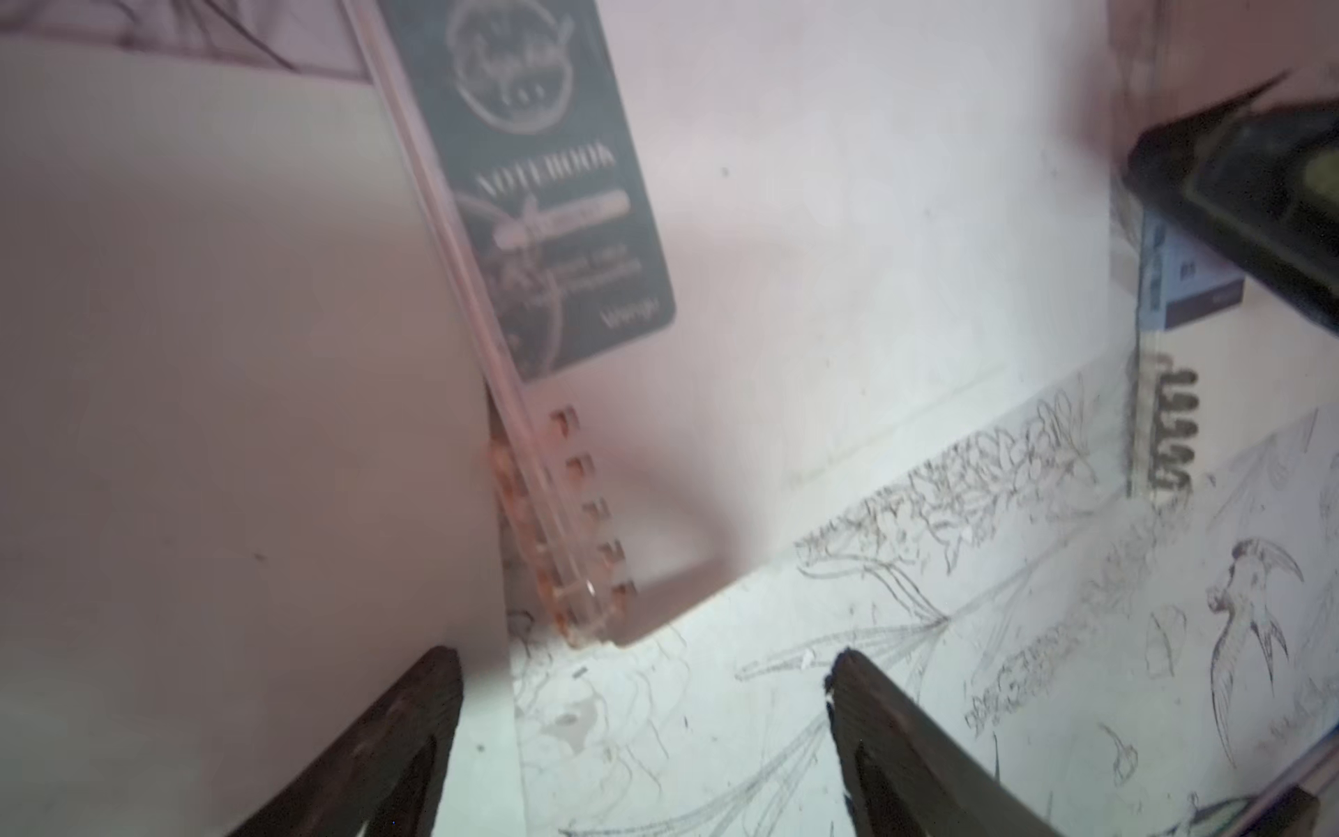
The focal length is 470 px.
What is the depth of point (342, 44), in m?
0.07
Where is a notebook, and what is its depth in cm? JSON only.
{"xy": [769, 213], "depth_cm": 9.8}
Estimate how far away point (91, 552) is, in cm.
7.3
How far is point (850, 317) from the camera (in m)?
0.11
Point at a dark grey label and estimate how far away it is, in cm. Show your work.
Position in the image: (509, 71)
Edges: (453, 191), (627, 125)
Span in pixels = sqrt((627 - 453)^2 + (191 - 125)^2) = 186 px
Real span: about 3.3 cm
Distance = focal length * real span / span in pixels = 470 * 3.3 / 186 = 8.3 cm
